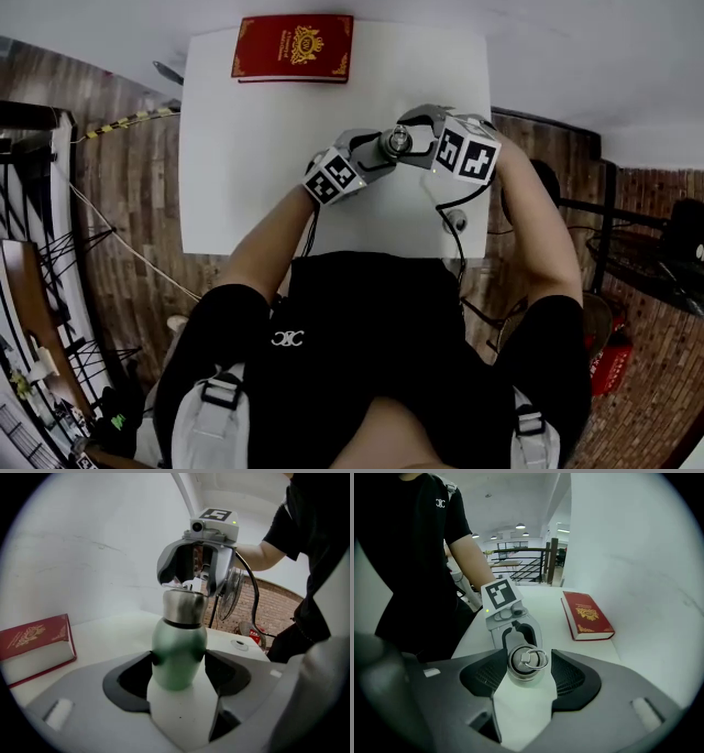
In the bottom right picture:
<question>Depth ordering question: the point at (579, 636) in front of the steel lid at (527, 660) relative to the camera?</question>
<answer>Nope</answer>
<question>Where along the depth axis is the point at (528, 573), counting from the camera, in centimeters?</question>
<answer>Maybe 239.0 centimeters.</answer>
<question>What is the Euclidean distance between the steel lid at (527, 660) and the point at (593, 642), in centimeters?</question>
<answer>Approximately 27.7 centimeters.</answer>
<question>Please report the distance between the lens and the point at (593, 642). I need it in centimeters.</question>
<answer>Close to 24.2 centimeters.</answer>
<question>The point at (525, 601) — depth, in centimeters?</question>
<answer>About 44.2 centimeters.</answer>
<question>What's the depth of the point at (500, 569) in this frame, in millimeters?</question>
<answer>That's 2426 millimeters.</answer>
